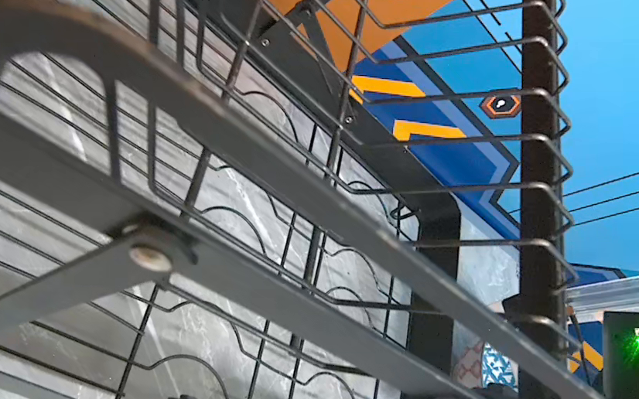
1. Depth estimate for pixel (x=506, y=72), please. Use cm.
53.1 centimeters, roughly.
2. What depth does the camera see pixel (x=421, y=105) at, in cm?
The depth is 58.5 centimeters.
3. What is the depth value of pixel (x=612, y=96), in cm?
The camera is 53.3 centimeters from pixel (x=612, y=96).
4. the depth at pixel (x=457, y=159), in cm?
64.9 centimeters or so.
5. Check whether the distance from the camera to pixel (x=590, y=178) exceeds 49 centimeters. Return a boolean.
true
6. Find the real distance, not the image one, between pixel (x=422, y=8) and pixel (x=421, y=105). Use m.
About 0.123 meters.
